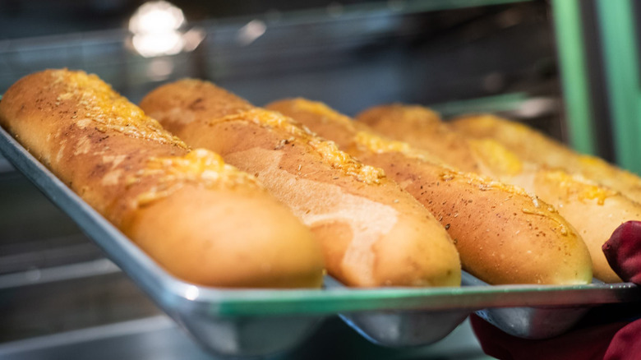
Which is nearer to the camera, would you say: the baked bread roll at (465, 207) or pixel (224, 222)?
Pixel (224, 222)
How far is pixel (138, 155) from where the picture was taken?
About 0.464 meters
Quick one: depth of pixel (143, 159)?
About 0.459 meters
